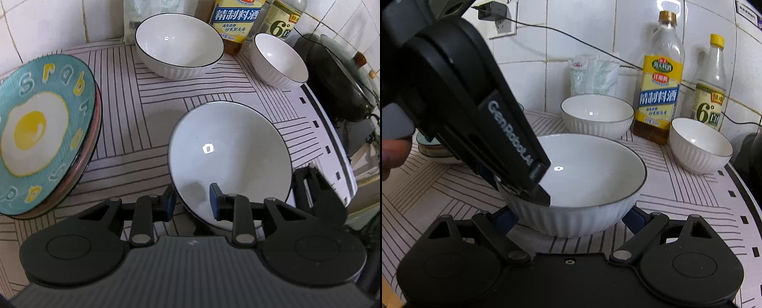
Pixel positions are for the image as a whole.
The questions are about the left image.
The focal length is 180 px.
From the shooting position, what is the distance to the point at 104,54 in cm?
22.3

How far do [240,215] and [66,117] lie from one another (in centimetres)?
18.0

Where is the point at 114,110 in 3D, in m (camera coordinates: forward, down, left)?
(0.187, -0.042, 0.089)

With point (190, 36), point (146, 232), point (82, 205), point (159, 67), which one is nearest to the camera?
point (146, 232)

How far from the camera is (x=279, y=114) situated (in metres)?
0.247

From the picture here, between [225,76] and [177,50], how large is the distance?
79mm

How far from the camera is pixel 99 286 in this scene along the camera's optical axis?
35 mm

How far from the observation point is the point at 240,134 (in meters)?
0.171

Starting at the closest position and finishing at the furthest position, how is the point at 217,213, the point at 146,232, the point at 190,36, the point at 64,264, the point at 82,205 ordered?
the point at 64,264 → the point at 146,232 → the point at 217,213 → the point at 82,205 → the point at 190,36

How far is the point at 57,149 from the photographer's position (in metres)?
0.138

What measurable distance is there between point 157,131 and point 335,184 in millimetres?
290

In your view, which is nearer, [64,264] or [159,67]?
[64,264]

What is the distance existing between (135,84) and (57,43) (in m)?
0.189

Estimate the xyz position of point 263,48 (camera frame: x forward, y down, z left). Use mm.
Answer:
(262, -173, -123)

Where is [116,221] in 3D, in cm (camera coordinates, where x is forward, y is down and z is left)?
(7.4, 3.5, 3.6)

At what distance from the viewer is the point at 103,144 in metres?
0.169

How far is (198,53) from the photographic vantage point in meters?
0.232

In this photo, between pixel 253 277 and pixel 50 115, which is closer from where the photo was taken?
pixel 253 277

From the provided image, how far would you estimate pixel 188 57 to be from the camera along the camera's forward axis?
235 millimetres

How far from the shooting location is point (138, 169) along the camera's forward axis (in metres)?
0.167

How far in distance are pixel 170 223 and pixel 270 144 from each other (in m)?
0.123

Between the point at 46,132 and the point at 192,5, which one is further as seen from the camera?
the point at 192,5

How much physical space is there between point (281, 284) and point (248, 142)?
146 mm
